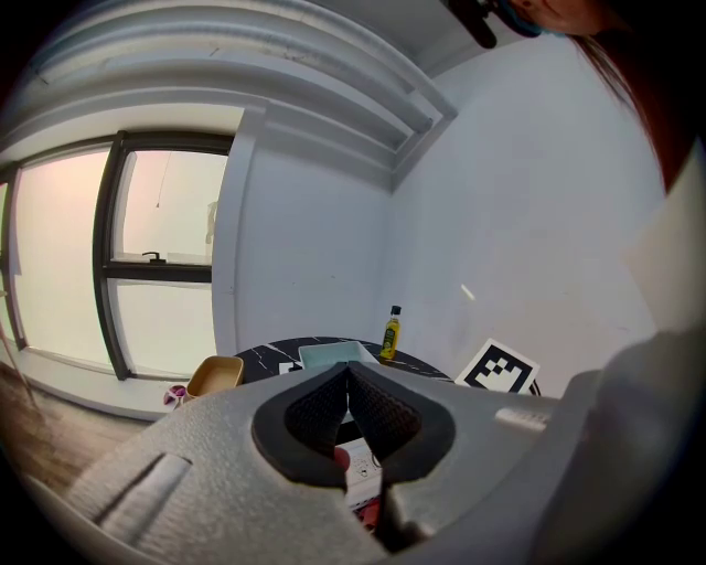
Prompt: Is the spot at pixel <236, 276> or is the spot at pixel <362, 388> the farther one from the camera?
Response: The spot at pixel <236, 276>.

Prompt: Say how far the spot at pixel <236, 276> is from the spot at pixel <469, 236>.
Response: Roughly 114.9cm.

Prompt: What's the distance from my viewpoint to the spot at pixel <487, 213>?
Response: Roughly 61.0cm.

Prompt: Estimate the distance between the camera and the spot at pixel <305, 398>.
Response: Roughly 6.1cm.

